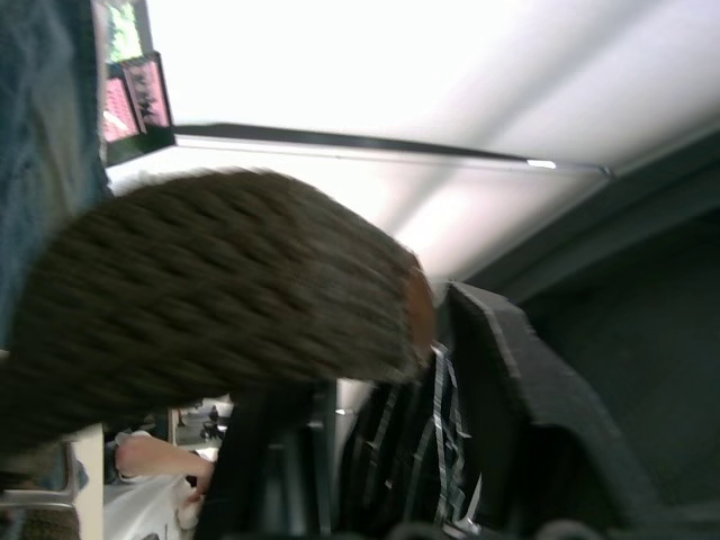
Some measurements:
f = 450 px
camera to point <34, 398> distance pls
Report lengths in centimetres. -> It's 6.9 cm away.
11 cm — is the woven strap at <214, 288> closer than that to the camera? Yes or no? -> Yes.
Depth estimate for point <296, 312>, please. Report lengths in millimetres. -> I'd say 62 mm.
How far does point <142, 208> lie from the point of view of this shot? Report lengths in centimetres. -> About 6.7 cm from the camera.
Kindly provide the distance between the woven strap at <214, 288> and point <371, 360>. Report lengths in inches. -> Approximately 1.0 in.
